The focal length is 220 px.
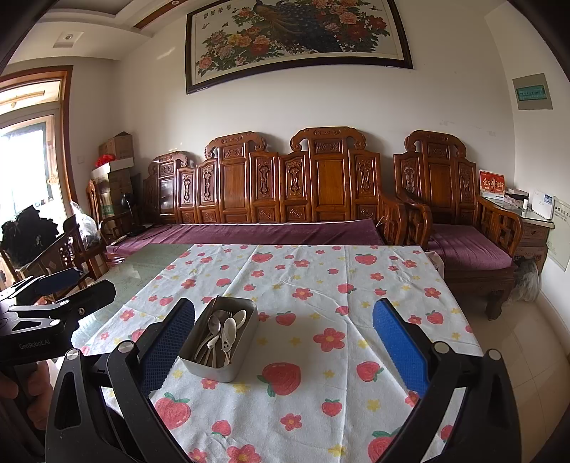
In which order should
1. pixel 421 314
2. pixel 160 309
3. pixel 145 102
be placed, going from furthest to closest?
pixel 145 102, pixel 160 309, pixel 421 314

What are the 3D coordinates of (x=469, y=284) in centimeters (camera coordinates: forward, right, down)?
(77.3, 90.9, 21.6)

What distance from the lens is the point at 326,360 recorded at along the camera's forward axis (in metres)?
0.386

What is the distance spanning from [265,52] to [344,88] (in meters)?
0.661

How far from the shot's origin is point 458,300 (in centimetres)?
80.9

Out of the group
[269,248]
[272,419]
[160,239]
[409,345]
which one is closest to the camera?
[409,345]

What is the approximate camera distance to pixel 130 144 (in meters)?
1.733

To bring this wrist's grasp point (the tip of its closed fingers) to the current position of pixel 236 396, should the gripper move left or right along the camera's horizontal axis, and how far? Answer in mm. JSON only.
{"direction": "left", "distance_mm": 87}

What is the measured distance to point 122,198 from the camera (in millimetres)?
1657

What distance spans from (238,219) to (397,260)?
121.0cm

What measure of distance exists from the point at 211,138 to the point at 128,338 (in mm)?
1592

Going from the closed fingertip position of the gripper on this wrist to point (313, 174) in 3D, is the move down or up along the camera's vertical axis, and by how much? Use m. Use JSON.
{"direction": "up", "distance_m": 0.484}

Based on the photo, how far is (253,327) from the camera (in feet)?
1.524

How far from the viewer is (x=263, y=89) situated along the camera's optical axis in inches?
52.99

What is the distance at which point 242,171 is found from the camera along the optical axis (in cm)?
155.5

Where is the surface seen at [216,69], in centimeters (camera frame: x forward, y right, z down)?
(131.3, -54.0, -137.9)

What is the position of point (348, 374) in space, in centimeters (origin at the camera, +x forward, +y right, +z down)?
(34.6, 12.3, 25.2)

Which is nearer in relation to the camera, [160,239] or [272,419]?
[272,419]

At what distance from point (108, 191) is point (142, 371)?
2.220m

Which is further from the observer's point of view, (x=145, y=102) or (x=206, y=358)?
(x=145, y=102)

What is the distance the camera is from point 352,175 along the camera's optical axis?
136.7cm

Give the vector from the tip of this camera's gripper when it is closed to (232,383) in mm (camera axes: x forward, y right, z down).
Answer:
(219, -98, 237)

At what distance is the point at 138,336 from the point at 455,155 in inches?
76.91

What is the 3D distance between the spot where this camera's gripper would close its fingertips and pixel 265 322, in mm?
414

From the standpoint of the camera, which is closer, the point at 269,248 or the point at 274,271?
the point at 274,271

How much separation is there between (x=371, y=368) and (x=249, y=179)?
145.4cm

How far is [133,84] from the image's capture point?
1495 mm
